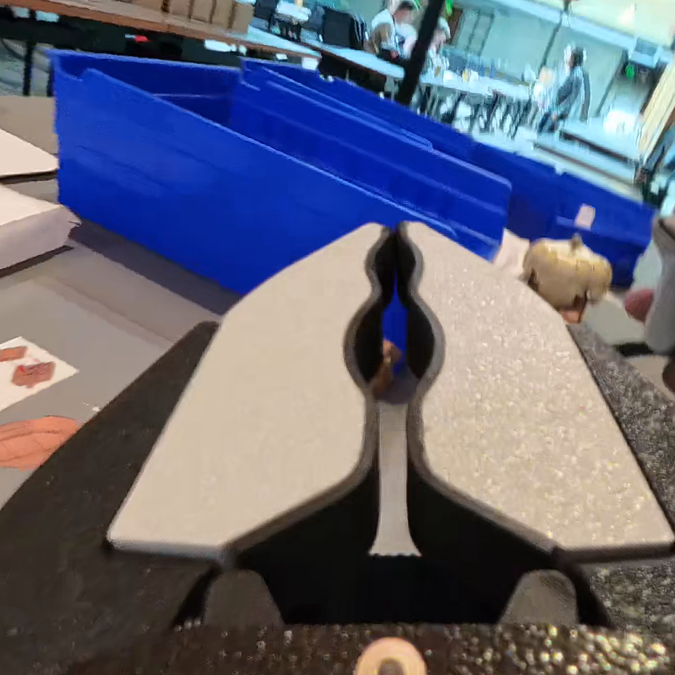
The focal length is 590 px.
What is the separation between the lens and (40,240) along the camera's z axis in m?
0.346

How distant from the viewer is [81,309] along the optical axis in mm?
324

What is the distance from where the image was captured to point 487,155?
0.935 metres

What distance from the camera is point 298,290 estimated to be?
103 mm

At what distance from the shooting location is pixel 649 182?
3835 millimetres

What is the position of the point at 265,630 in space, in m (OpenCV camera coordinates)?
(-0.006, 0.025, 0.056)

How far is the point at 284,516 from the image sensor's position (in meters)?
0.069

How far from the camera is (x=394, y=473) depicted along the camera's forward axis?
11.26 inches

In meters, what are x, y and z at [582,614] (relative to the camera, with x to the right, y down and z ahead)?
(0.025, 0.027, 0.060)

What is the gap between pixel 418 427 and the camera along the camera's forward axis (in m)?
0.078

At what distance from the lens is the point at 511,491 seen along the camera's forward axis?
69 mm
